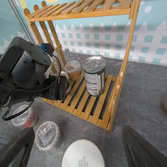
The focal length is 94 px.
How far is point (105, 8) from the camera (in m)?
0.177
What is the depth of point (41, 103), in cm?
42.1
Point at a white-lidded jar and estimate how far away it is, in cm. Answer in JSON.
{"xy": [83, 153], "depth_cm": 19.2}
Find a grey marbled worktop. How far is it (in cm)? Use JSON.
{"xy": [148, 89], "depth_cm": 36.2}
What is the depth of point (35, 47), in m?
0.187
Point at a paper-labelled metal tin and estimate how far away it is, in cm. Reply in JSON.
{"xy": [94, 76], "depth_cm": 29.7}
